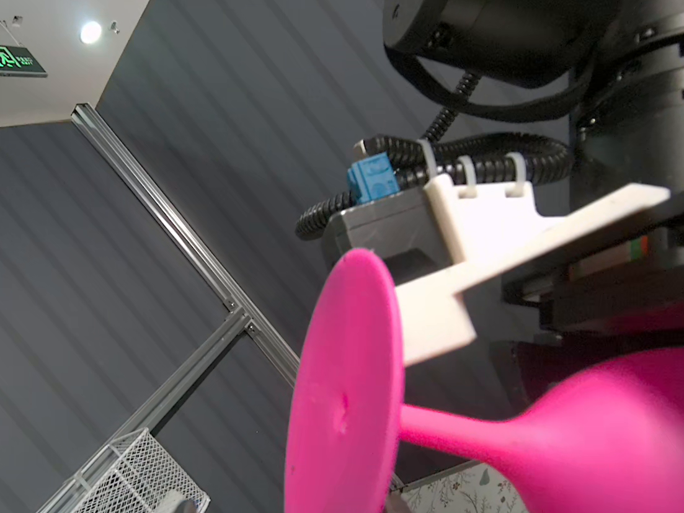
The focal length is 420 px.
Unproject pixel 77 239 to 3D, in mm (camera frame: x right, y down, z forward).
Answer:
(-431, -27, 627)

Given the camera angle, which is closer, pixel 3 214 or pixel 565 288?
pixel 565 288

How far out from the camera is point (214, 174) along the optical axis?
2.498 feet

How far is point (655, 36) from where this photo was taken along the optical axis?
14.4cm

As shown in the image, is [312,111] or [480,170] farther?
[312,111]

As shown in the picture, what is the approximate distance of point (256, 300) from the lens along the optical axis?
83.2cm

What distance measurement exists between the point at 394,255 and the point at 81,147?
0.827 metres

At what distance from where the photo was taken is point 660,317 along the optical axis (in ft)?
0.390

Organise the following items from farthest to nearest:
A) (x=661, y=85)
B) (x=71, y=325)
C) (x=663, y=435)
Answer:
(x=71, y=325), (x=661, y=85), (x=663, y=435)

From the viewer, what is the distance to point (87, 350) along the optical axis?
0.544 metres

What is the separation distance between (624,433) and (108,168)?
0.867 meters

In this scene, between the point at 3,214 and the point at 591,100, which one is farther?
the point at 3,214

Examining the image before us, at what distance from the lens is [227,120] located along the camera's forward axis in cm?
72.1

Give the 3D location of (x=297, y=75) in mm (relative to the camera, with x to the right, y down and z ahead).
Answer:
(-76, -264, 670)

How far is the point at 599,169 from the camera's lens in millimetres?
152

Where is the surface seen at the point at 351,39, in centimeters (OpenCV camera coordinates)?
(0.8, -29.5, 63.5)

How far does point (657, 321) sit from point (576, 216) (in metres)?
0.033

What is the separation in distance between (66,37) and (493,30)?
0.690m

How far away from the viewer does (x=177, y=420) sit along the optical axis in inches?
23.43

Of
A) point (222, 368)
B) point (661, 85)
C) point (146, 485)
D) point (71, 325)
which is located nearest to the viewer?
point (661, 85)

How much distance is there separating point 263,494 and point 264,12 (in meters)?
0.713

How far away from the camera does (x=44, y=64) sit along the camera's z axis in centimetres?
60.2

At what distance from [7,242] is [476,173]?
646 millimetres
